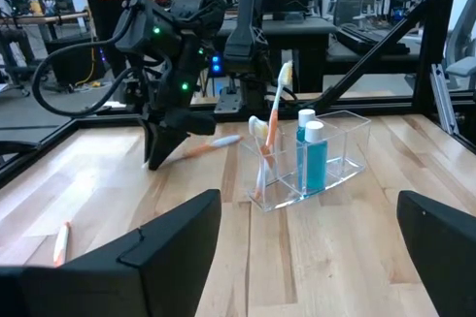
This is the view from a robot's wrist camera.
The forward distance from the fingertips along the approach axis to the blue bottle at pixel (314, 129) is 276 mm.
In the left-right direction, the blue bottle at pixel (314, 129) is displaced from the claw by 29 mm to the right.
